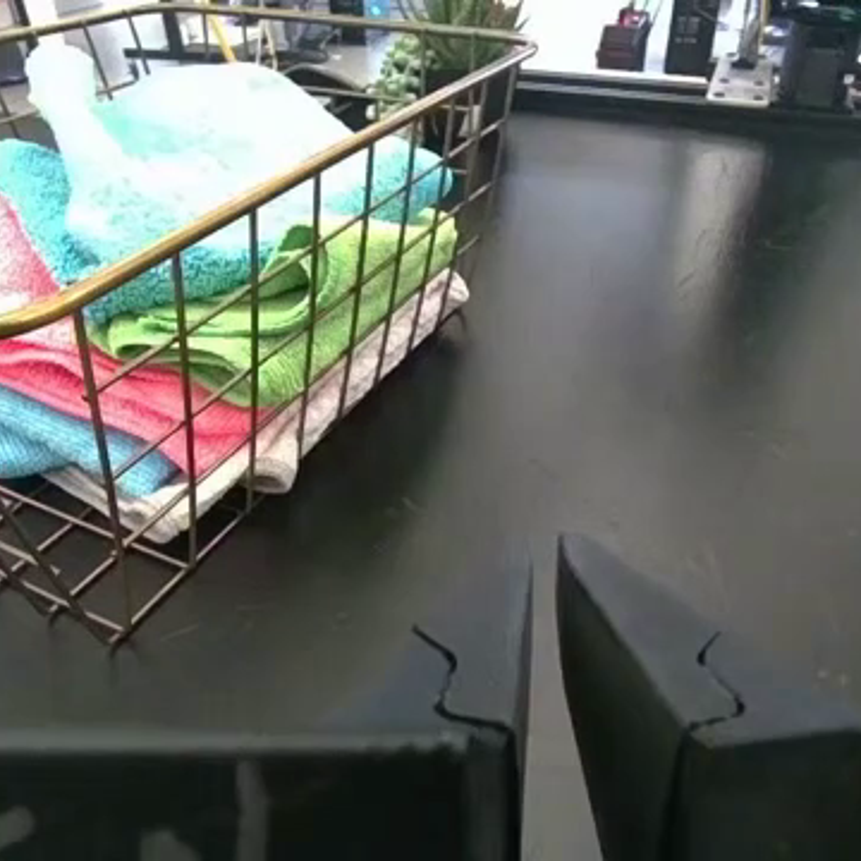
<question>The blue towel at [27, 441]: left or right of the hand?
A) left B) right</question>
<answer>A</answer>
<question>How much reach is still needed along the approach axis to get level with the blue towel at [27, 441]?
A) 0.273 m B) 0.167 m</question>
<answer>B</answer>
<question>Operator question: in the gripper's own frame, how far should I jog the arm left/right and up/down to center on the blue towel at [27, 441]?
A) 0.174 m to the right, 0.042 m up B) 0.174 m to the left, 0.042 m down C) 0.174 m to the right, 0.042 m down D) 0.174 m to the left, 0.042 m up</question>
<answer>B</answer>
